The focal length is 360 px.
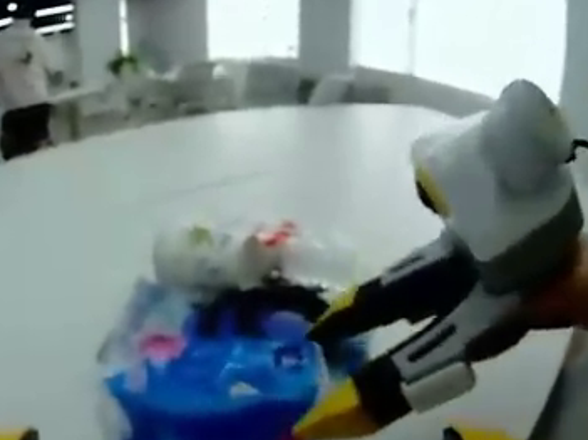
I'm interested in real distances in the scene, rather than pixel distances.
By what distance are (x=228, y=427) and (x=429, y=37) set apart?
2748 millimetres

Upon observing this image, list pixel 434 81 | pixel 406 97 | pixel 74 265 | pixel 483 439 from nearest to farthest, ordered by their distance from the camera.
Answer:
1. pixel 483 439
2. pixel 74 265
3. pixel 434 81
4. pixel 406 97

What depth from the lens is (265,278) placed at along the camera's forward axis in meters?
0.33

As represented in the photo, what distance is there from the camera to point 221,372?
0.684 ft

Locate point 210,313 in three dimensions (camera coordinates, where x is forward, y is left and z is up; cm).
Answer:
(28.4, 6.9, -7.8)

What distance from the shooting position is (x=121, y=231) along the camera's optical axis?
0.43 metres

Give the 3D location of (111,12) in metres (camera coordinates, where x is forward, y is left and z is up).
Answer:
(4.390, 2.627, 3.437)

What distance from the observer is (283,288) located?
32.1cm

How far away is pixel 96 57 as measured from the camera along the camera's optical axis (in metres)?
4.50

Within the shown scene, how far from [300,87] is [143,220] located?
2348mm

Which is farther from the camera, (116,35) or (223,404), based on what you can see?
(116,35)

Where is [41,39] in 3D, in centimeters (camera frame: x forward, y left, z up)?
(182.5, 167.8, 140.4)

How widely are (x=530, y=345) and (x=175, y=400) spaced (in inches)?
13.65

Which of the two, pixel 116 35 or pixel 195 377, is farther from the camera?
pixel 116 35

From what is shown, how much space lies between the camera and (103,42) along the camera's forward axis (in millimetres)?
4482

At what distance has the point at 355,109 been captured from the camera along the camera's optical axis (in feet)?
5.08

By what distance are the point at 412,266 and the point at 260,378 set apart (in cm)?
11.9

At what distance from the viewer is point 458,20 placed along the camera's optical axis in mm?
2022

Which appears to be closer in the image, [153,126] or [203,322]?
[203,322]

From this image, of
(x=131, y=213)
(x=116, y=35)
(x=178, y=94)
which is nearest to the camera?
(x=131, y=213)

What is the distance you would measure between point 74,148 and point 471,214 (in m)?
1.00

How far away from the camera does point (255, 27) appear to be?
11.464ft

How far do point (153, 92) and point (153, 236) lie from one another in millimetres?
2989
